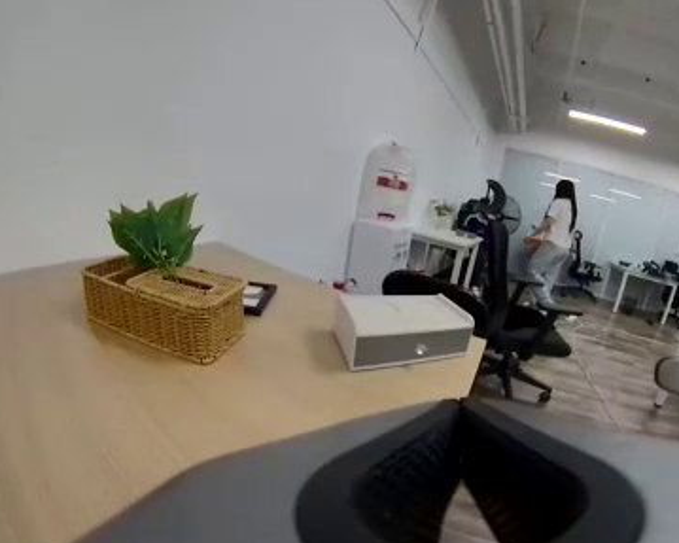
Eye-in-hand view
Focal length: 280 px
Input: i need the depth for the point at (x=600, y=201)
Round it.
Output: 332 cm.
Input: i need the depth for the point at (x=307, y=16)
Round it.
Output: 100 cm.
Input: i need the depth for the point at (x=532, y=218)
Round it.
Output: 406 cm.
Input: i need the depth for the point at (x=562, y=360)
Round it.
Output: 180 cm.
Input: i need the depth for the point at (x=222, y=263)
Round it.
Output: 89 cm.
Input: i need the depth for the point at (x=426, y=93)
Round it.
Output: 202 cm.
